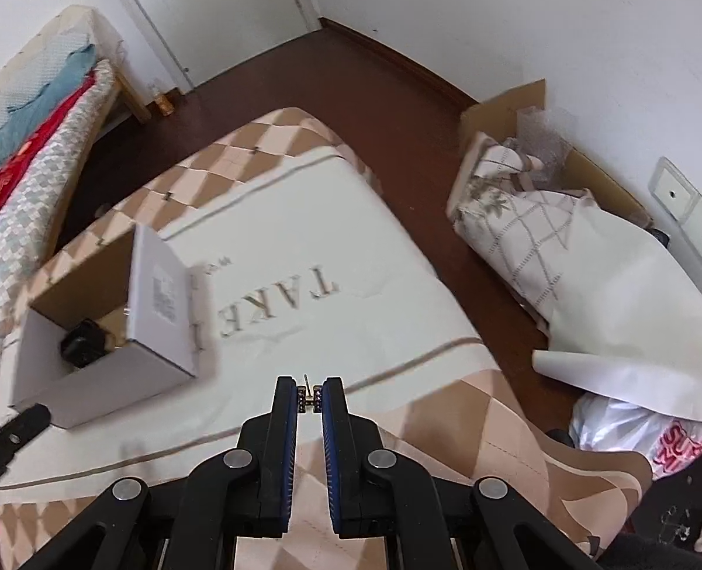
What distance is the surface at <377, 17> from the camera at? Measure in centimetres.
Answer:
Looks like 115.9 centimetres.
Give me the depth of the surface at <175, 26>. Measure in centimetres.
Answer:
It's 145.3 centimetres away.
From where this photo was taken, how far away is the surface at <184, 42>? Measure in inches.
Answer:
About 61.3 inches from the camera.
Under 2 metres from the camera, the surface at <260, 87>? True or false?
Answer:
True
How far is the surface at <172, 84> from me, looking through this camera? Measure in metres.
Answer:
That's 1.720 metres.
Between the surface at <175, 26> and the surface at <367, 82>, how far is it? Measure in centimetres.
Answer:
Looks like 122.0 centimetres.
